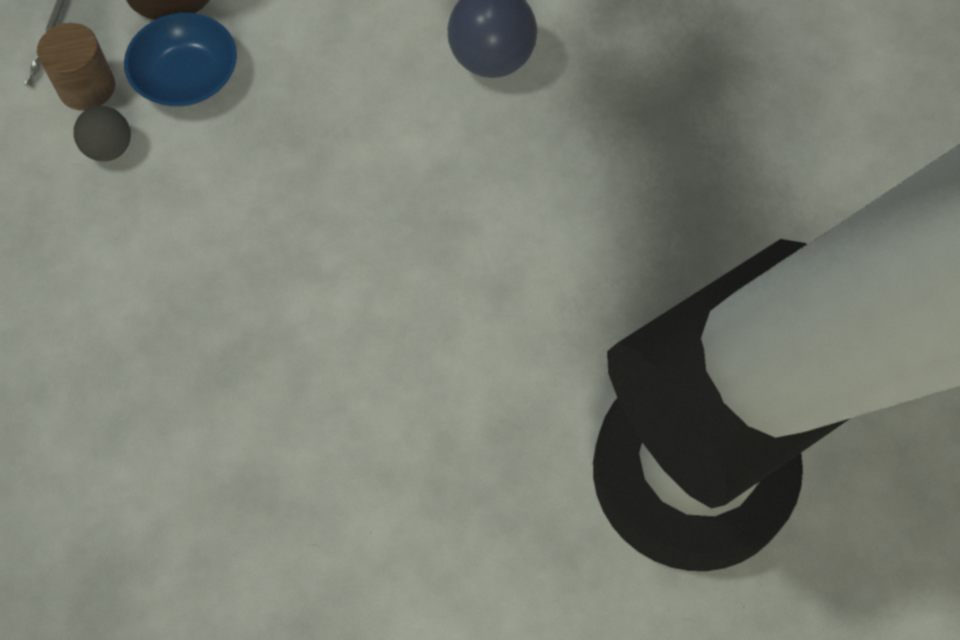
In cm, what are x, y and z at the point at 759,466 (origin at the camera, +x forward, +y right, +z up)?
(60.3, 13.7, -7.2)

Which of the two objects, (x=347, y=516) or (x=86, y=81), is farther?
(x=86, y=81)

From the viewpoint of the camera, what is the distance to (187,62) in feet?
3.06

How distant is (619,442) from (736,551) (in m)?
0.10

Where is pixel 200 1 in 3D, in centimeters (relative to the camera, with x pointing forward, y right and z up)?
(94.5, -21.5, 24.4)

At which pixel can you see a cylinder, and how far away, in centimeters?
(76, 66), 87.7 centimeters

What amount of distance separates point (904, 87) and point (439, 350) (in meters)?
0.41

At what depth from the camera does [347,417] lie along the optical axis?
821 mm

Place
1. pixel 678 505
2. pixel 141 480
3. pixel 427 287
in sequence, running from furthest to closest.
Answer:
pixel 427 287
pixel 141 480
pixel 678 505

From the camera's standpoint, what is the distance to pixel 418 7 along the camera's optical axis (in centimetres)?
96.0

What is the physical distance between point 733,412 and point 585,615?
23.6cm

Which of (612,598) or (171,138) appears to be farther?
(171,138)

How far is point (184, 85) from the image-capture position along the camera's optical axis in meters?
0.93

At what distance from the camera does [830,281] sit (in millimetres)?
454

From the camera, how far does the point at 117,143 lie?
878 millimetres

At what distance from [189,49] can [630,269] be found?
0.38m

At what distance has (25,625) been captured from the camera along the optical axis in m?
0.77

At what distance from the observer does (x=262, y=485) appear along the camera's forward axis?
2.631 ft
